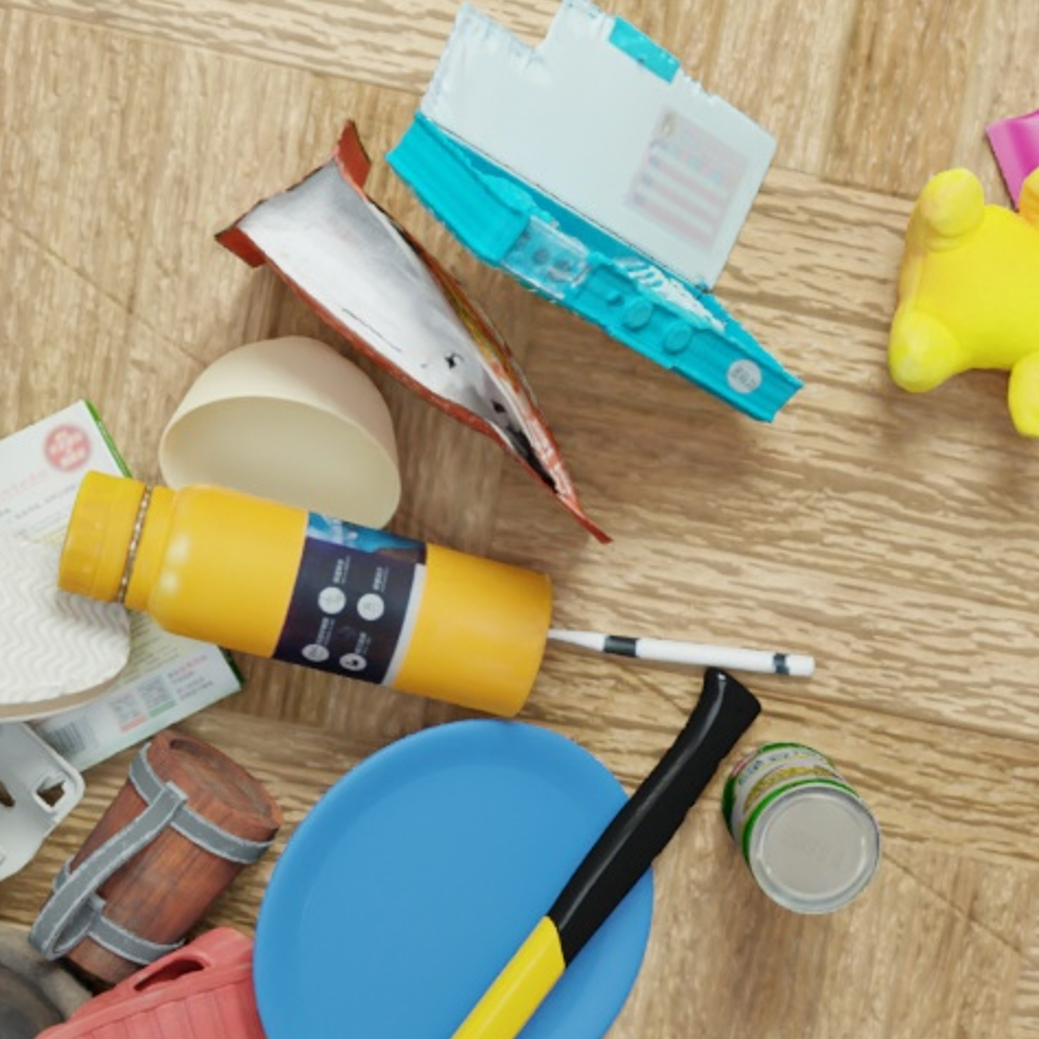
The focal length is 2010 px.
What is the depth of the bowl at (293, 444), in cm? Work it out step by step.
Opposite edges: (157, 450), (398, 450)
Real span across the view: about 12.0 cm
Apparent span = 398 - 157 = 241 px
Distance from the camera = focal length * real span / apparent span = 2010 * 12.0 / 241 = 100.1 cm
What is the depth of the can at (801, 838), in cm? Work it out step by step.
Opposite edges: (745, 759), (855, 898)
Real span across the view: about 9.1 cm
Apparent span = sqrt((855 - 745)^2 + (898 - 759)^2) = 177 px
Distance from the camera = focal length * real span / apparent span = 2010 * 9.1 / 177 = 103.3 cm
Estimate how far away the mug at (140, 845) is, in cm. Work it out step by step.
Opposite edges: (232, 759), (85, 982)
Real span across the view: about 13.4 cm
Apparent span = sqrt((232 - 85)^2 + (982 - 759)^2) = 267 px
Distance from the camera = focal length * real span / apparent span = 2010 * 13.4 / 267 = 100.9 cm
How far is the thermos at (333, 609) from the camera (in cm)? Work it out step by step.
Opposite edges: (68, 525), (545, 649)
Real span across the view: about 24.4 cm
Apparent span = sqrt((545 - 68)^2 + (649 - 525)^2) = 493 px
Distance from the camera = focal length * real span / apparent span = 2010 * 24.4 / 493 = 99.5 cm
